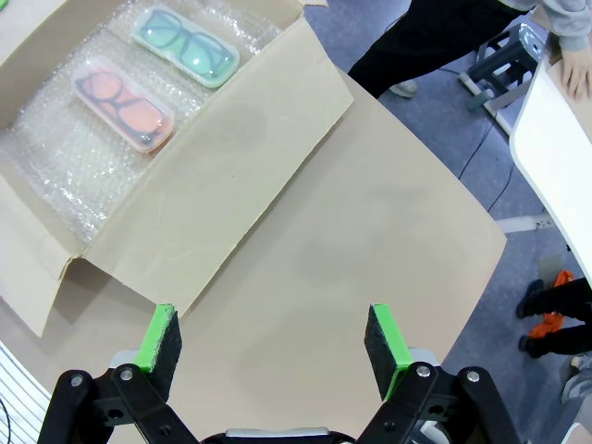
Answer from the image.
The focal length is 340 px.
Between the point at [330, 261] and the point at [518, 249], the one lying at greater depth is the point at [518, 249].
Between the point at [47, 221] and the point at [88, 354], the one lying at greater depth is the point at [88, 354].
Between the point at [462, 387] and the point at [201, 39], the one lying at greater depth is the point at [201, 39].
The point at [518, 249] and the point at [462, 387] are 189.4 cm apart.
The point at [330, 261] and the point at [47, 221] sit about 32.8 cm from each other.
Measured point to point, the point at [88, 354] and the point at [361, 419] are 36.4 cm apart.
The distance from the camera to the point at [361, 419] is 39.9 cm.
